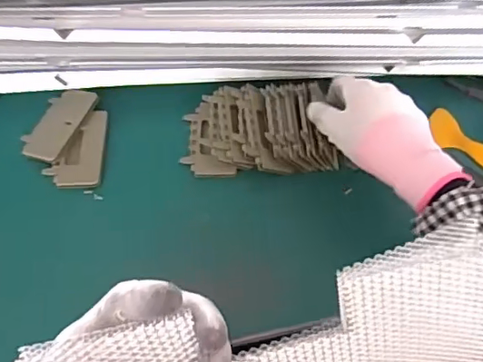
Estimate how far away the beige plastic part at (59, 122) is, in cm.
56.0
